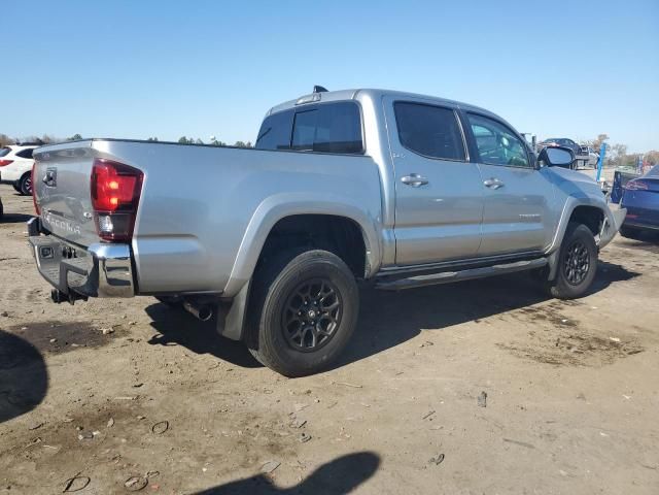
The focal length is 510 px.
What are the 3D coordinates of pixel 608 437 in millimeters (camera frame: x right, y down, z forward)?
(1620, 1105, 2971)

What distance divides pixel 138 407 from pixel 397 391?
1689 millimetres

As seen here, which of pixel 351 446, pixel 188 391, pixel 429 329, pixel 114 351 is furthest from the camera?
pixel 429 329

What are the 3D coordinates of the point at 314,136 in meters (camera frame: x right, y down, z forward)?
(-0.13, -0.99, 4.55)

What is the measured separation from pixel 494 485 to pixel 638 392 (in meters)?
1.75

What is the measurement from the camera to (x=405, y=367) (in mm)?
3902

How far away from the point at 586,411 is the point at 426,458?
1.26 meters

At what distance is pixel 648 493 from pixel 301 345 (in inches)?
84.1

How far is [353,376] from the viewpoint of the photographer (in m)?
3.72

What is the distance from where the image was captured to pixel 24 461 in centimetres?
258

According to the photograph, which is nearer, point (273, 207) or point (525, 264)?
point (273, 207)

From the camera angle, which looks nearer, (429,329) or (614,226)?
(429,329)

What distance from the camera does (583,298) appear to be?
612 centimetres

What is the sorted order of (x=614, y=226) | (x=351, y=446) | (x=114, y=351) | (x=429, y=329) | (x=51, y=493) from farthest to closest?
(x=614, y=226)
(x=429, y=329)
(x=114, y=351)
(x=351, y=446)
(x=51, y=493)

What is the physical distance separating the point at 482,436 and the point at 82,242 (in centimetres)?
268

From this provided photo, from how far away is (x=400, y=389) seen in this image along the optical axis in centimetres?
354

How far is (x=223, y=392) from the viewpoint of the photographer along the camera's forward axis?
3.42 meters

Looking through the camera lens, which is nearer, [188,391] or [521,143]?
[188,391]

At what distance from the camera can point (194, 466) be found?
2584 mm

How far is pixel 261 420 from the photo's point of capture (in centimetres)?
308

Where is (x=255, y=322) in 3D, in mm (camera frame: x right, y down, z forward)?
(-494, 501, 3426)

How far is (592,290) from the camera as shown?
652 cm

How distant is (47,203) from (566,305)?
17.3 feet
